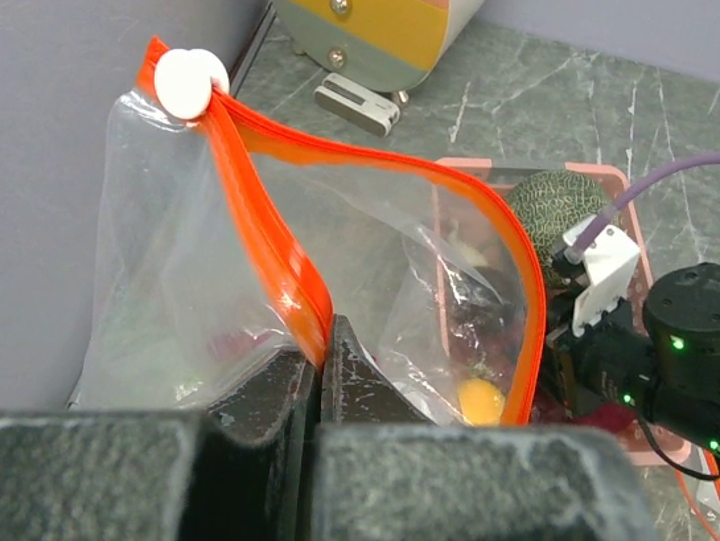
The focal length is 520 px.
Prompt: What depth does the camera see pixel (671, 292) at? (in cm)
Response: It's about 30.8 cm away.

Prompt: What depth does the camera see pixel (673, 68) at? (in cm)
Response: It's about 72.2 cm away.

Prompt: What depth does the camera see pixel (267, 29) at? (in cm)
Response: It's about 69.4 cm away.

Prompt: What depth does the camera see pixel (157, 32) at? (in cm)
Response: It's about 48.7 cm away.

